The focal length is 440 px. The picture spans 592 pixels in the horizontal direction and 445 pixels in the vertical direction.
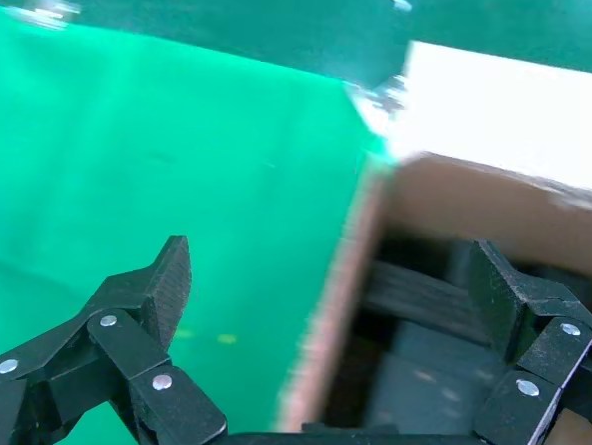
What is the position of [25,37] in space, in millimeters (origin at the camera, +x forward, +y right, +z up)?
(636, -392, 268)

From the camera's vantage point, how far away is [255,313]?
1.693 ft

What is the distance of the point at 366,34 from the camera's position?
542 millimetres

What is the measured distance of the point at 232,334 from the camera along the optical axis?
20.33 inches

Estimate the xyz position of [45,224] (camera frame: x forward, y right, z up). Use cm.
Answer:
(58.6, -33.6, -0.3)

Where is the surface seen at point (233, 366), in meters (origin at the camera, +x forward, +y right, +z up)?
(0.511, -0.074, -0.169)

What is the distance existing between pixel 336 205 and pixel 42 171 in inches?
16.01

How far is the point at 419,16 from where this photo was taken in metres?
0.53

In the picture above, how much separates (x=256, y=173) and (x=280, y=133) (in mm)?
58

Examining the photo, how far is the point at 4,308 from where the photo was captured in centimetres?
58.0

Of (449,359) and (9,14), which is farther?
(9,14)

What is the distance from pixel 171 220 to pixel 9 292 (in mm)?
246

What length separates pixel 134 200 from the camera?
0.57 meters

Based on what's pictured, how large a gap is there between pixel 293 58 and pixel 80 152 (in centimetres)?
31.1

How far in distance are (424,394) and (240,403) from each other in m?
0.21

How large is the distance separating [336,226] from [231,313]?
16.3cm

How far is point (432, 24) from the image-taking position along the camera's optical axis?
528mm

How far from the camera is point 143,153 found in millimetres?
572

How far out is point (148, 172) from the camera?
1.862ft
